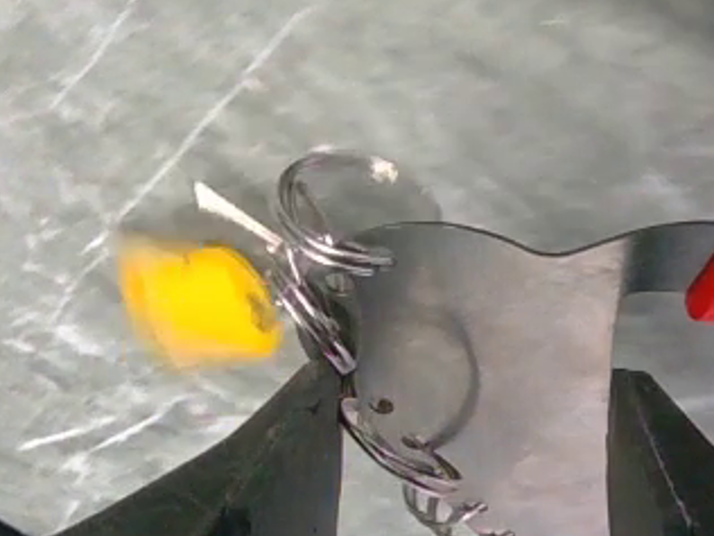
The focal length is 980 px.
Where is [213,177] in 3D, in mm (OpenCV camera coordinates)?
(-27, -18, 202)

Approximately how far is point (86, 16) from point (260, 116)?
3.5cm

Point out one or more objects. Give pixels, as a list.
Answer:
- keyring (498,301)
- thin ring (328,222)

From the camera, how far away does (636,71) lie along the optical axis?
184 mm

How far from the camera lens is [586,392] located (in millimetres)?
142

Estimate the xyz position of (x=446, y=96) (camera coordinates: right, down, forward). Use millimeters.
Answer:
(18, -33, 190)

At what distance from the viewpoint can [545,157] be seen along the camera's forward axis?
0.196 metres

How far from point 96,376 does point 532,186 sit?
107mm

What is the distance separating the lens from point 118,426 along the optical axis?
23.9 cm

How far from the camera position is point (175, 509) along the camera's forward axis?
0.093 metres

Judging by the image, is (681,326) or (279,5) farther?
(681,326)

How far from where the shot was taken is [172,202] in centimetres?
20.6

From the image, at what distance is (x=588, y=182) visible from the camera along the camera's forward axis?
19.8 cm

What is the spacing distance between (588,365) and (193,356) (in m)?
0.110

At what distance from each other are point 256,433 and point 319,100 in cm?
9.2

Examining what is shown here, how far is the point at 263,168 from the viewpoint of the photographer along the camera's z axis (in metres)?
0.201
